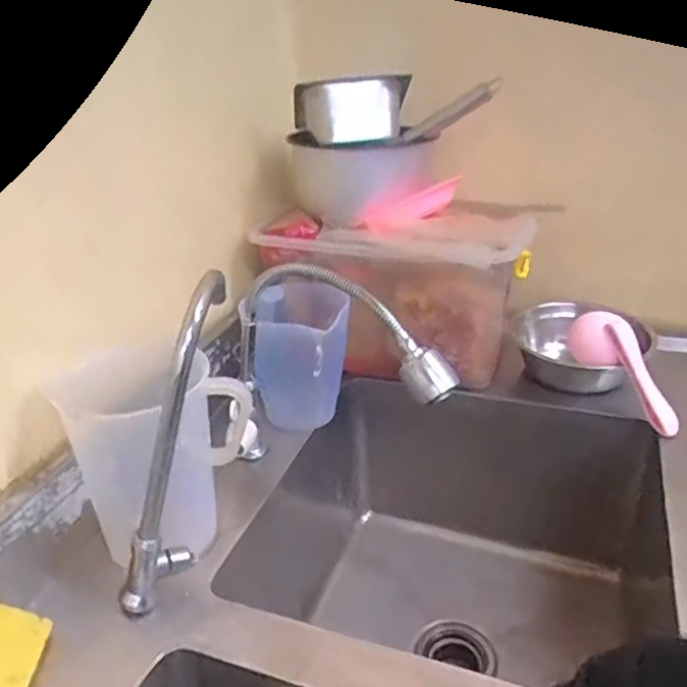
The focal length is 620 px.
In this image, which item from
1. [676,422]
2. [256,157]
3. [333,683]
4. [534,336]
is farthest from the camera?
[534,336]

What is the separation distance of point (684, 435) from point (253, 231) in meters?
0.666

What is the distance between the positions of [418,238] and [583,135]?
0.255 metres

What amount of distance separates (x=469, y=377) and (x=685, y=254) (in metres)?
0.343

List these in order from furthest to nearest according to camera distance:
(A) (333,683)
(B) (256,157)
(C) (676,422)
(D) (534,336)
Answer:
(D) (534,336) > (B) (256,157) > (C) (676,422) > (A) (333,683)

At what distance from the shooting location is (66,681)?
0.556 meters

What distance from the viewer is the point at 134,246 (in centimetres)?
85.2

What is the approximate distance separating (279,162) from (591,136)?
1.519ft

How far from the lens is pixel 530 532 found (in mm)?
1148

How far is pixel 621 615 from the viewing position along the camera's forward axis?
936 millimetres

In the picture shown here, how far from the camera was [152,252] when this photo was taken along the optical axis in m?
0.878

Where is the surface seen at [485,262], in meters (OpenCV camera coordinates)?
(0.187, -0.106, 0.814)

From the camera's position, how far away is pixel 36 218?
2.427 feet

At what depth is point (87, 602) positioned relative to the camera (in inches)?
24.68

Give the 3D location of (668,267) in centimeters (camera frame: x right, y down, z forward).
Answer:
(49.2, -11.5, 94.1)

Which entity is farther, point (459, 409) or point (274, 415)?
point (459, 409)

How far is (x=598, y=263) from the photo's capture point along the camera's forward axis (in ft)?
3.400

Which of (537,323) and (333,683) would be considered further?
(537,323)

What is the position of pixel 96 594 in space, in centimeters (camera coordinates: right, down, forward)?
(-25.3, 25.7, 63.4)

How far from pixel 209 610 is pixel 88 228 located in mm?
497

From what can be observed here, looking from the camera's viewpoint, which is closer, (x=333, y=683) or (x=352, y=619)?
(x=333, y=683)

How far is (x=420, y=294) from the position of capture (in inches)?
32.52

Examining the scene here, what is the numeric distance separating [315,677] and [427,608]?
457 mm
